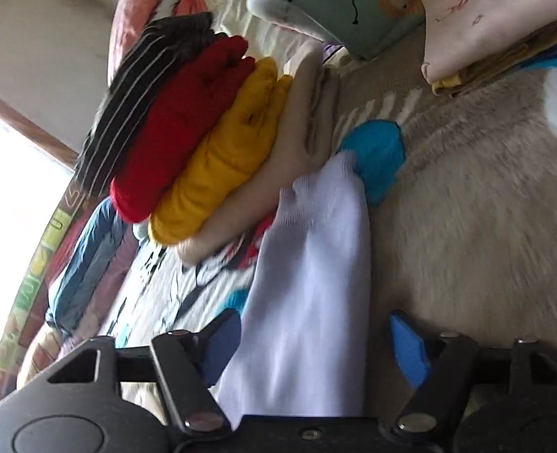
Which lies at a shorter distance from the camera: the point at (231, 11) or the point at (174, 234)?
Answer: point at (174, 234)
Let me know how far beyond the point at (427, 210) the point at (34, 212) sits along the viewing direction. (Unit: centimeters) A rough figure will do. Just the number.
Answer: 136
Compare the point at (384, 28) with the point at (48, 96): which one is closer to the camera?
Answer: point at (384, 28)
